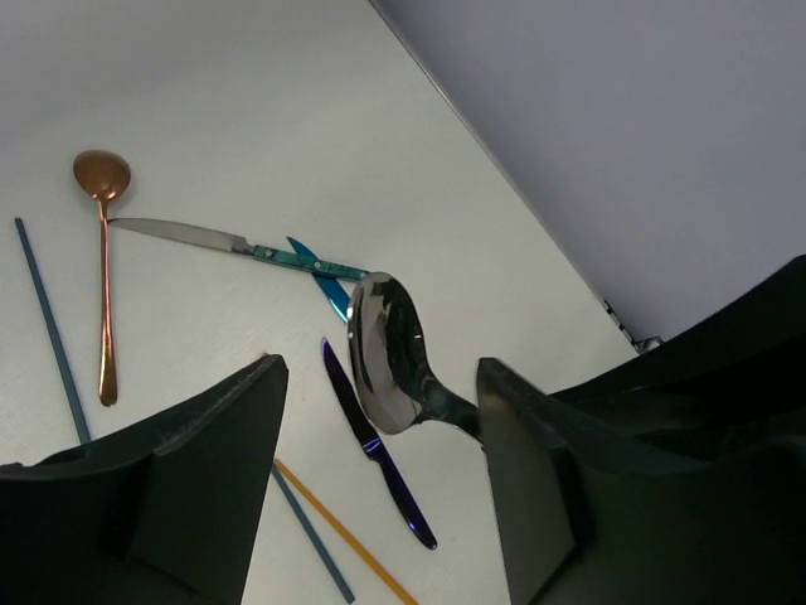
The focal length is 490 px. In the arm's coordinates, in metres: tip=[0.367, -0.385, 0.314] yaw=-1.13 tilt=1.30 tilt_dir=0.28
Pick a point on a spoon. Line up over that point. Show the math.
Spoon: pixel (401, 393)
Spot straight below the gripper: (373, 369)
Offset right in the image: about 0.013 m
Offset up in the image: about -0.006 m
Image right, in the arm's axes = (cos(yaw), sin(yaw)) = (cos(-1.13), sin(-1.13)) = (0.427, -0.904)
Image up, in the arm's axes = (-sin(yaw), cos(yaw)) = (0.904, 0.427)
Move = offset right * image right + offset up * image up = 0.013 * (0.427, -0.904) + (-0.006) * (0.904, 0.427) = (0.000, -0.014) m
New position = tip + move = (0.367, -0.385) + (0.000, -0.014) = (0.367, -0.399) m
Length of the move = sqrt(0.000^2 + (-0.014)^2) = 0.014 m
Lined up to begin with (within 0.02 m)? 0.014 < 0.02, so yes
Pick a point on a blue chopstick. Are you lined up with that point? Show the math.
Blue chopstick: pixel (79, 421)
Spot straight below the gripper: (373, 369)
Offset right in the image: about -0.086 m
Offset up in the image: about 0.011 m, after correcting for the viewing angle (in raw pixels, the point is below the landing spot)
Image right, in the arm's axes = (cos(yaw), sin(yaw)) = (cos(-1.13), sin(-1.13)) = (0.427, -0.904)
Image up, in the arm's axes = (-sin(yaw), cos(yaw)) = (0.904, 0.427)
Move = offset right * image right + offset up * image up = -0.086 * (0.427, -0.904) + 0.011 * (0.904, 0.427) = (-0.027, 0.082) m
New position = tip + move = (0.367, -0.385) + (-0.027, 0.082) = (0.340, -0.303) m
Length of the move = sqrt((-0.027)^2 + 0.082^2) = 0.086 m
Lined up (within 0.02 m)? 0.086 >= 0.02, so no
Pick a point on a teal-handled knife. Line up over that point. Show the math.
Teal-handled knife: pixel (189, 233)
Spot straight below the gripper: (373, 369)
Offset right in the image: about -0.038 m
Offset up in the image: about 0.170 m
Image right, in the arm's axes = (cos(yaw), sin(yaw)) = (cos(-1.13), sin(-1.13)) = (0.427, -0.904)
Image up, in the arm's axes = (-sin(yaw), cos(yaw)) = (0.904, 0.427)
Move = offset right * image right + offset up * image up = -0.038 * (0.427, -0.904) + 0.170 * (0.904, 0.427) = (0.137, 0.107) m
New position = tip + move = (0.367, -0.385) + (0.137, 0.107) = (0.504, -0.278) m
Length of the move = sqrt(0.137^2 + 0.107^2) = 0.174 m
Lined up to begin with (within 0.02 m)? 0.174 >= 0.02, so no
